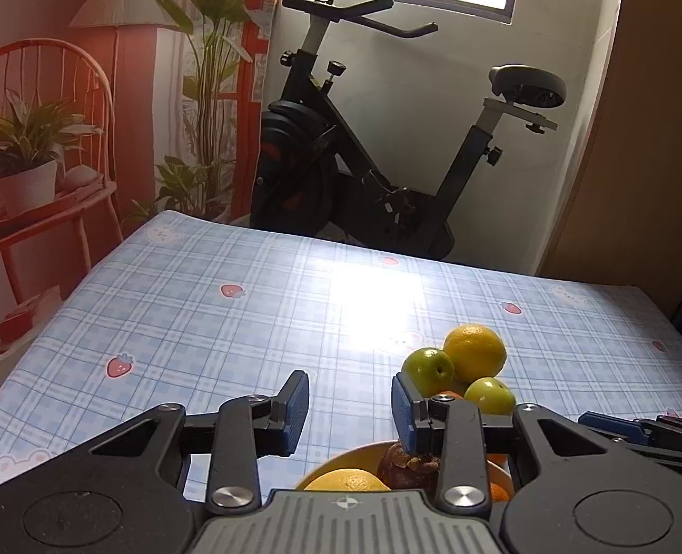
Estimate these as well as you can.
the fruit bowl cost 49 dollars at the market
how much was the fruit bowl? 49 dollars
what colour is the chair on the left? it's a reddish pink colour.
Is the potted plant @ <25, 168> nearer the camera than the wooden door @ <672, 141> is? no
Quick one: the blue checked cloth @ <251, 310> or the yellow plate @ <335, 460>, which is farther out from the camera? the blue checked cloth
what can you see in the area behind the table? there's an exercise bike, a chair, a lamp and some leafy plants.
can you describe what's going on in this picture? a dark two-fingered gripper is reaching over a table with a patterned cloth, and there's some fruit in and around a round dish. behind the table there's a piece of workout equipment against a pale wall. off to the left you can see a reddish scene with a chair, a lamp and some leafy plants.
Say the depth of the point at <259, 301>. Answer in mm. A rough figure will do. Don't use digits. four hundred twenty millimetres
